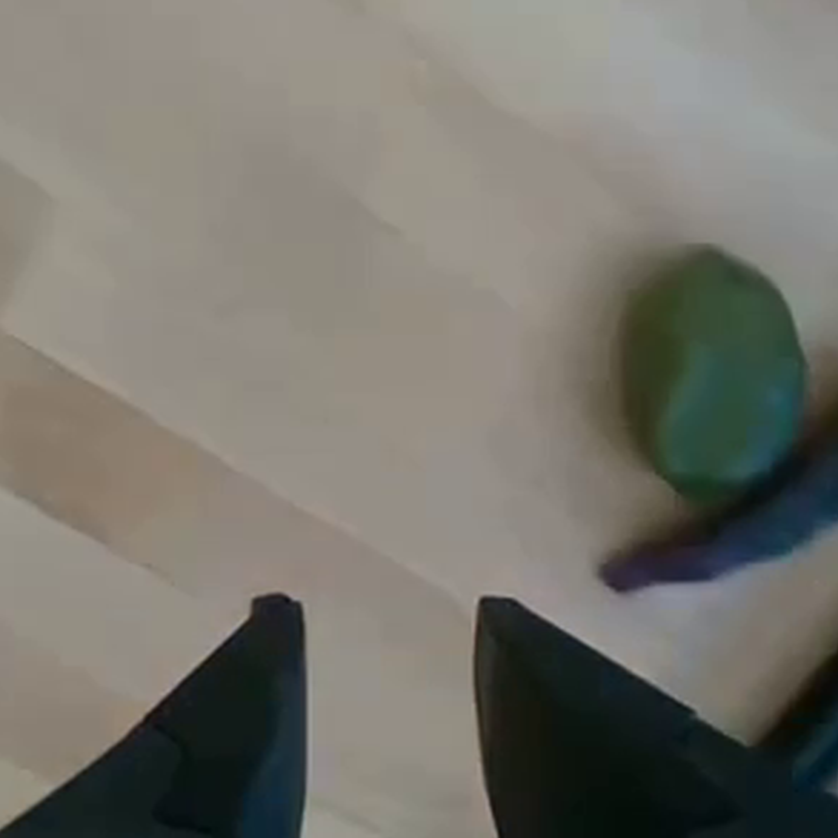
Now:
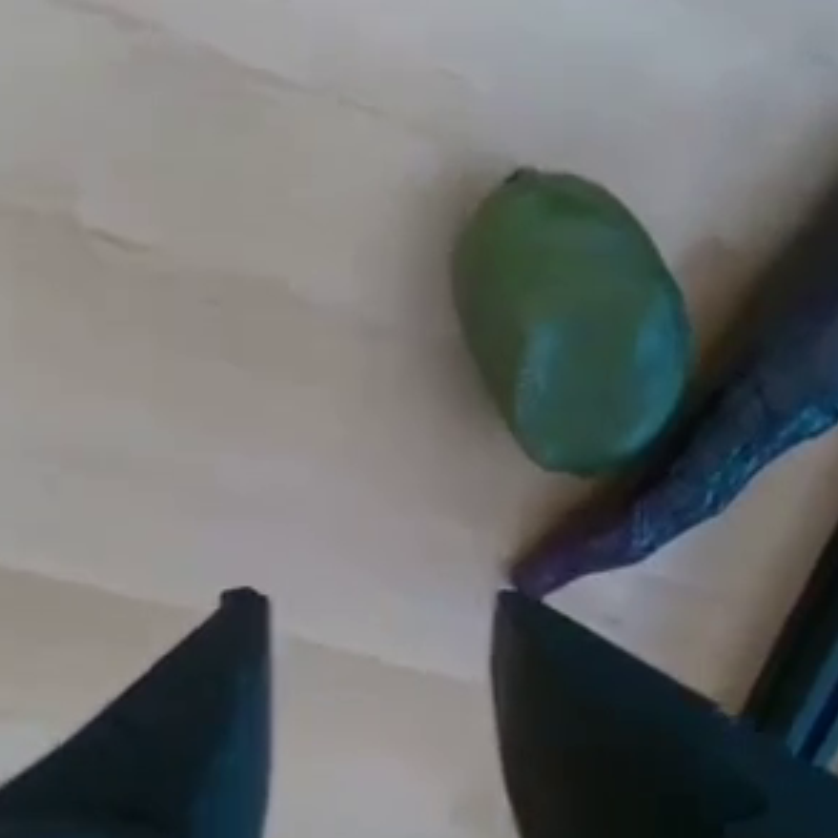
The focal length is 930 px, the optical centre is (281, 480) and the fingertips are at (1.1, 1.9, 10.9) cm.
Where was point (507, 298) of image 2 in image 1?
[676, 337]
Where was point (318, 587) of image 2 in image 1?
[446, 539]
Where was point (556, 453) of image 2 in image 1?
[681, 462]
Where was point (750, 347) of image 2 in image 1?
out of view
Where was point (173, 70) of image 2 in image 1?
[461, 109]
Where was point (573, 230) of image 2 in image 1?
[741, 299]
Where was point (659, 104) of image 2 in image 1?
[821, 230]
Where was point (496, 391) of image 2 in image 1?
[633, 411]
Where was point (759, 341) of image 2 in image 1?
out of view
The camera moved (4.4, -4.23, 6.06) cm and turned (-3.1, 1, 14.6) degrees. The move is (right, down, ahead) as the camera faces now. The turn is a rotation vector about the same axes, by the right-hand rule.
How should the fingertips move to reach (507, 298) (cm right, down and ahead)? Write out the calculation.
Same point in image 1: (676, 337)
Lens distortion: small
Corrected for the turn = (676, 337) rotated by (3.1, -1, -14.6) degrees = (607, 193)
Parallax in y = 193 − 298 = -105 px
Pixels from centre = 193 − 480 = -287 px
Depth = (focal length × move down − pixels from centre × move ahead) / parallax = (930 × (-4.23) − (-287) × 6.06) / (-105) = (-3933.9 − (-1739.22)) / (-105) = -2194.68 / (-105) = 20.9 cm
Right of the camera = (x − centre x) × depth / focal length = (507 − 281) × 20.9 / 930 = 5.1 cm
Down from the camera = (y − centre y) × depth / focal length = (298 − 480) × 20.9 / 930 = -4.1 cm
From the fingertips = (right, down, depth) − fingertips = (5.1, -4.1, 20.9) − (1.1, 1.9, 10.9) = (4.0, -6.0, 10.0) cm
Is that point where the fingertips would close? no
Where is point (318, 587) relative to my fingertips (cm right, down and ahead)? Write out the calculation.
Same point in image 1: (446, 539)
Lens distortion: small
Corrected for the turn = (446, 539) rotated by (3.1, -1, -14.6) degrees = (432, 448)
Parallax in y = 448 − 587 = -139 px
Pixels from centre = 448 − 480 = -32 px
Depth = (focal length × move down − pixels from centre × move ahead) / parallax = (930 × (-4.23) − (-32) × 6.06) / (-139) = (-3933.9 − (-193.92)) / (-139) = -3739.98 / (-139) = 26.9 cm
Right of the camera = (x − centre x) × depth / focal length = (318 − 281) × 26.9 / 930 = 1.1 cm
Down from the camera = (y − centre y) × depth / focal length = (587 − 480) × 26.9 / 930 = 3.1 cm
From the fingertips = (right, down, depth) − fingertips = (1.1, 3.1, 26.9) − (1.1, 1.9, 10.9) = (0.0, 1.2, 16.0) cm
Is that point where the fingertips would close? no
